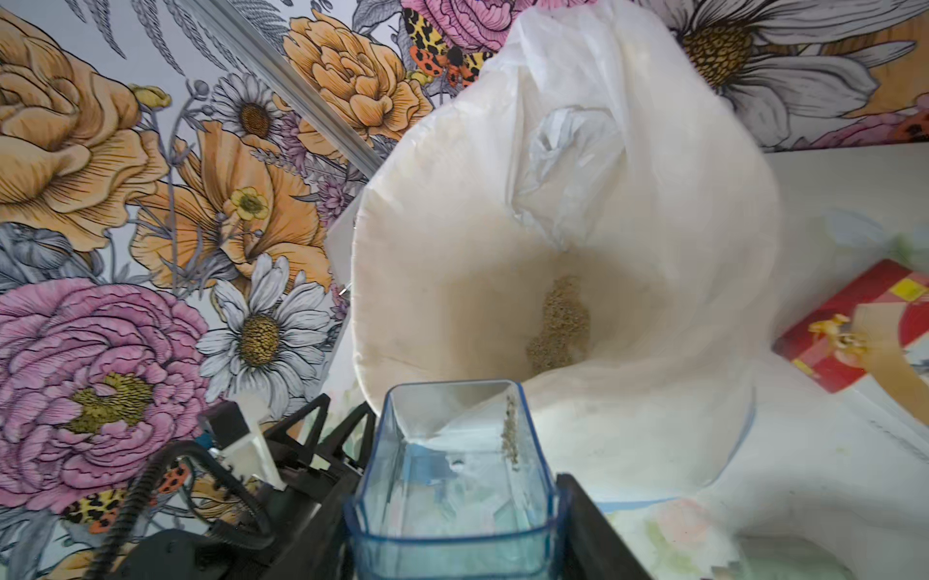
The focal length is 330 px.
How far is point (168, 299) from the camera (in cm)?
52.4
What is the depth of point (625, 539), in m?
0.354
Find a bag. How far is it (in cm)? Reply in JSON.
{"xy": [585, 172], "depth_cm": 27.0}
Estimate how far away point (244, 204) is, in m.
0.585
